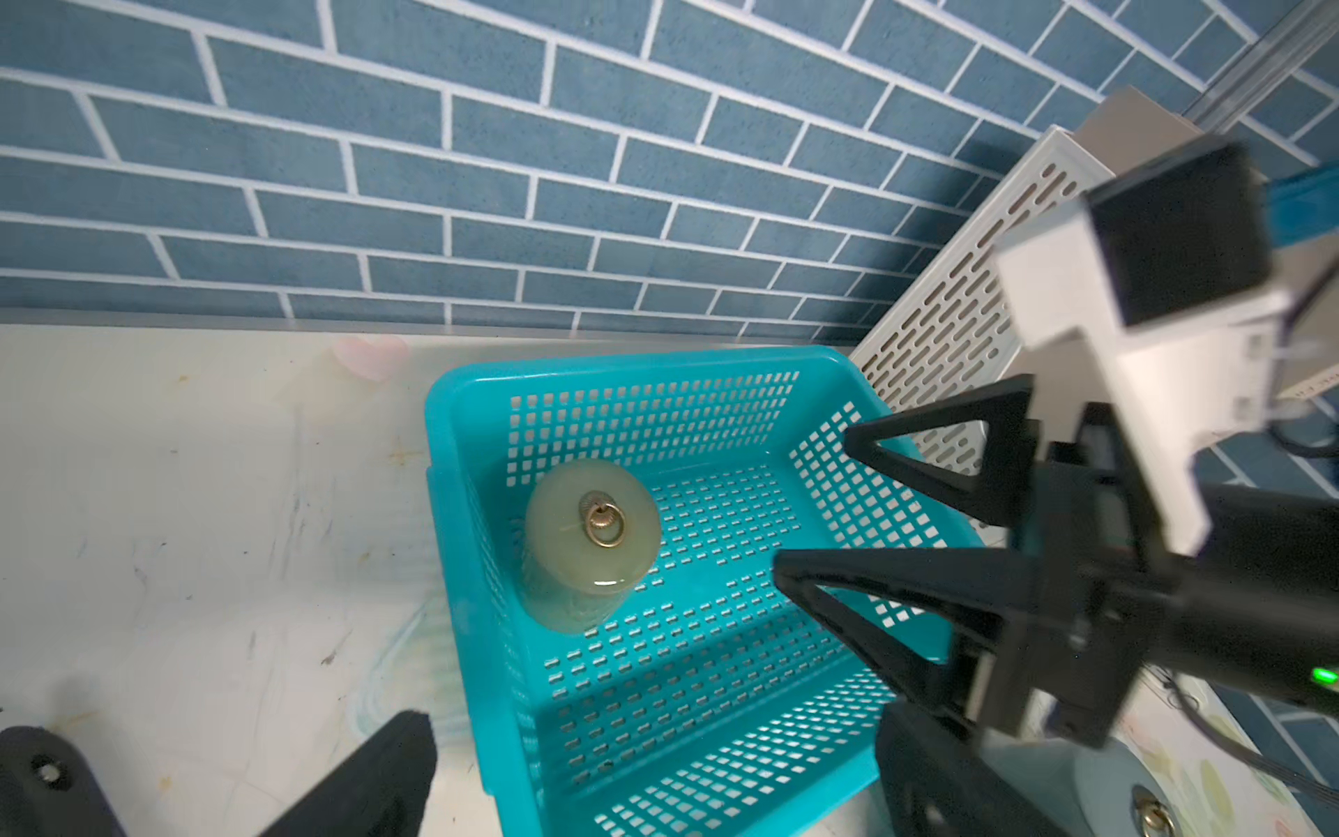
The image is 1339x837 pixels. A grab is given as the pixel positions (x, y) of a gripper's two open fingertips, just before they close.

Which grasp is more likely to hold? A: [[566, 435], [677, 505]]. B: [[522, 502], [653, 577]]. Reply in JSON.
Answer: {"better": "B", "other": "slips"}

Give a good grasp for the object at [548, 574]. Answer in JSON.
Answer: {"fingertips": [[524, 498], [656, 569]]}

